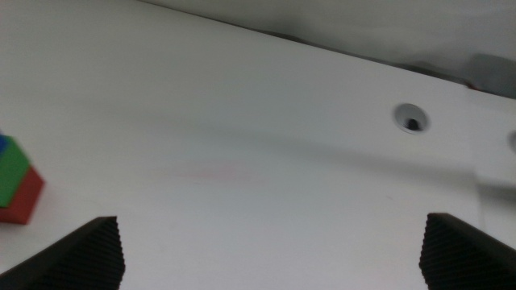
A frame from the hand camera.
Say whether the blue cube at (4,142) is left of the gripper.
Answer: Yep
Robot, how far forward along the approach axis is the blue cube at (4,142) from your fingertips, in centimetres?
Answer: Around 19.8 cm
